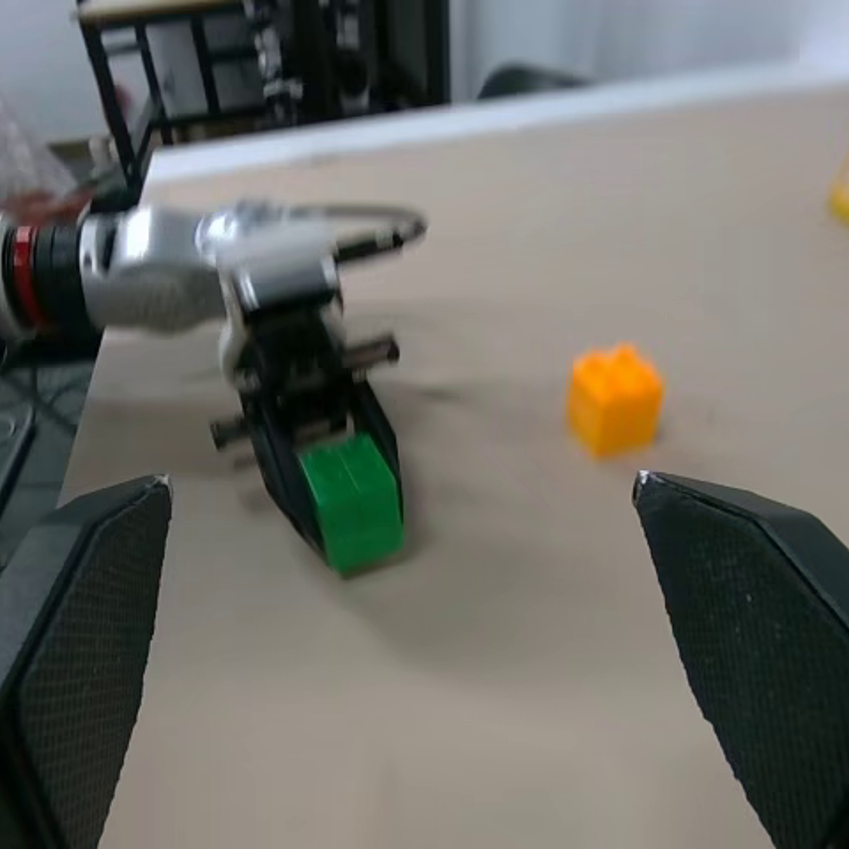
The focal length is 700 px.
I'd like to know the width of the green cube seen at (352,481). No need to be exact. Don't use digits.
thirty-two millimetres
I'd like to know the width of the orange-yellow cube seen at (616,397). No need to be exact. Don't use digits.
forty millimetres
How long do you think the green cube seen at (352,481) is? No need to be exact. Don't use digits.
fifty-one millimetres
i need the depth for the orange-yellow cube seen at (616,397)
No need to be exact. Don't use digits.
three hundred ten millimetres
